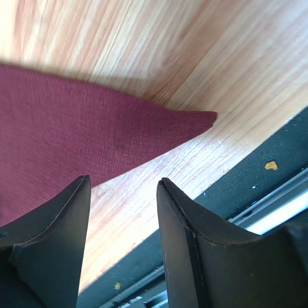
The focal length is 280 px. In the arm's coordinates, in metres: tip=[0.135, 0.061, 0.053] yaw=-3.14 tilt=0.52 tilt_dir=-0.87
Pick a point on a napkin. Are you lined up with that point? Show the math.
Napkin: at (203, 117)
Where the gripper would land: (144, 151)
Gap right in the picture: about 0.035 m
Gap up in the picture: about 0.029 m
Picture right, in the arm's axes = (cos(yaw), sin(yaw)) = (cos(-3.14), sin(-3.14)) = (-1.000, -0.002)
Picture up, in the arm's axes = (-sin(yaw), cos(yaw)) = (0.002, -1.000)
Move = gap right * picture right + gap up * picture up = 0.035 * (-1.000, -0.002) + 0.029 * (0.002, -1.000) = (-0.035, -0.029) m
Goal = tip + move = (0.135, 0.061) + (-0.035, -0.029) = (0.100, 0.032) m
Distance to move = sqrt((-0.035)^2 + (-0.029)^2) = 0.045 m
Lined up (within 0.02 m)? 0.045 >= 0.02, so no
